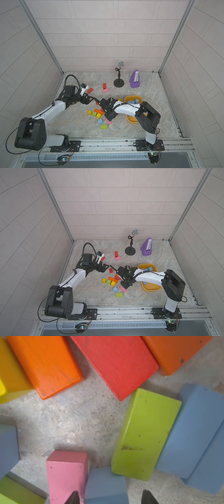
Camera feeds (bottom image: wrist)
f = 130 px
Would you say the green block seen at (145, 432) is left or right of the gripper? Right
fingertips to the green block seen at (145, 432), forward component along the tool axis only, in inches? 0.5 inches
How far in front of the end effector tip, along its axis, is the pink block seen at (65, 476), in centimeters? 0.7 centimeters
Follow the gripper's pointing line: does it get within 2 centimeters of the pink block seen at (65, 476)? No
